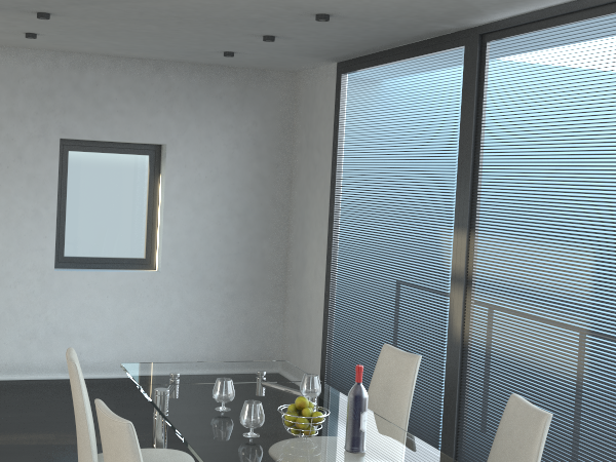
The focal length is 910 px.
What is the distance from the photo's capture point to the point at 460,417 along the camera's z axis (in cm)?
543

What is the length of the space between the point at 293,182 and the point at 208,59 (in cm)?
138

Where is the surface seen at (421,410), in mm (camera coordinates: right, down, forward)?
(713, 1133, 5853)

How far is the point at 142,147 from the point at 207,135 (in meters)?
0.58

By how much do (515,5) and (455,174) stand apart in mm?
1172

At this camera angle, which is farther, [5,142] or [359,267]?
[5,142]

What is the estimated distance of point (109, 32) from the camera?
20.2 feet

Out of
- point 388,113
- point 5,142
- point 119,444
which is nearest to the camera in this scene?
point 119,444

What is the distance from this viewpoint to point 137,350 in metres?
7.72

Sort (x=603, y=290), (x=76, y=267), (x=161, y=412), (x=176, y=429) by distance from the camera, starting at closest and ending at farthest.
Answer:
(x=176, y=429), (x=161, y=412), (x=603, y=290), (x=76, y=267)

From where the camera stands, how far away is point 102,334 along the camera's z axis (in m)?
7.60

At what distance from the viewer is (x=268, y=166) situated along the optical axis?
804cm

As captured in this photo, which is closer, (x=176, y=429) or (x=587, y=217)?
(x=176, y=429)

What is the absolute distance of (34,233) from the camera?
7.33m

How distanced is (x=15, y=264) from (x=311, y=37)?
10.3ft

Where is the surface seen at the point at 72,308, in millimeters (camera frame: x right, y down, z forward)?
(-1965, 647, 7490)

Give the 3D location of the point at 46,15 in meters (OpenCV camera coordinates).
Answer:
(-1.61, -1.32, 5.48)

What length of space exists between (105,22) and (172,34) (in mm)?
551

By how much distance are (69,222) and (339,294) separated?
2.41 metres

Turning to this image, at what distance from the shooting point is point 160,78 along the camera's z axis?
25.0ft

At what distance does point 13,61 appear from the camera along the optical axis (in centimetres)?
717

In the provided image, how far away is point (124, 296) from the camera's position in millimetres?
7648

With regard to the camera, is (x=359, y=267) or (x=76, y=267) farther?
(x=76, y=267)
